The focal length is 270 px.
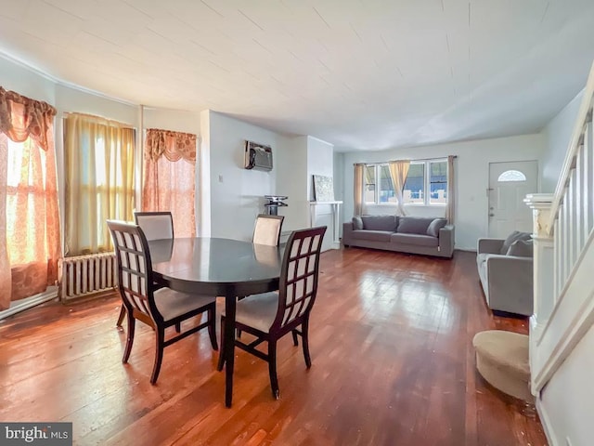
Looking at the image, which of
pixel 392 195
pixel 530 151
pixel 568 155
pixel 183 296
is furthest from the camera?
pixel 392 195

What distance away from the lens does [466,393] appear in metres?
1.65

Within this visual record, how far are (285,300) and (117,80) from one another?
3.04 meters

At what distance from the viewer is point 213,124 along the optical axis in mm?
4098

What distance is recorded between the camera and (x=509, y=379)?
5.33ft

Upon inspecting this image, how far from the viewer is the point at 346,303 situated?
3.10m

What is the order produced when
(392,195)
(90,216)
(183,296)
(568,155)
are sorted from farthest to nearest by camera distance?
(392,195) > (90,216) > (183,296) > (568,155)

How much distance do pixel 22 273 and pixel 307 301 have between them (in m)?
2.98

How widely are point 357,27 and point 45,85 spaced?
3225 millimetres

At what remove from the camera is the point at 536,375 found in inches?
58.2

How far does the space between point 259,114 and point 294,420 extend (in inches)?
153

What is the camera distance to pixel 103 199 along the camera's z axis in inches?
134

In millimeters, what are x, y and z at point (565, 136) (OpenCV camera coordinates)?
(3809, -1230, 3893)

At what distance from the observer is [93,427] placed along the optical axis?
54.0 inches

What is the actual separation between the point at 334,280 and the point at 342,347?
1.84m

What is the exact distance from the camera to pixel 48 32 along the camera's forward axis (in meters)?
2.12

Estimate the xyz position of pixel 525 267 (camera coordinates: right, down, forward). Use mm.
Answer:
(2236, 431, 2684)

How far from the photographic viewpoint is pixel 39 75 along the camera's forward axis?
2.82 m

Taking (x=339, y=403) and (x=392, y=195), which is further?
(x=392, y=195)

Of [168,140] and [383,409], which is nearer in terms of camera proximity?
[383,409]

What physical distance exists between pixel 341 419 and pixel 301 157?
4.83 metres

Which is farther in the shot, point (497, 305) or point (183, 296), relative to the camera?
point (497, 305)

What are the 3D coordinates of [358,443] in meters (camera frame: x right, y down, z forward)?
(0.29, 1.04, 1.30)
